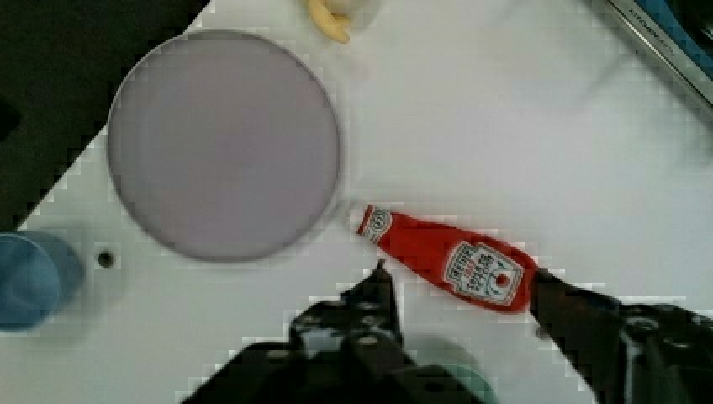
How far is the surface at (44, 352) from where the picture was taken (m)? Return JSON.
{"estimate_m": 0.556}
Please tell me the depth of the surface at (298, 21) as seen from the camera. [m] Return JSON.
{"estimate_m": 0.557}
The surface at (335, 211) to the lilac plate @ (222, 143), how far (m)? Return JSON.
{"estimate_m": 0.139}
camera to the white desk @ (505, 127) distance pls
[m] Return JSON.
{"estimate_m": 0.568}
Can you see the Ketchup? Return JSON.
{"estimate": true}
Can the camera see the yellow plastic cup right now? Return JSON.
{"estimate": false}
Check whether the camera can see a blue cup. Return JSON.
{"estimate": true}
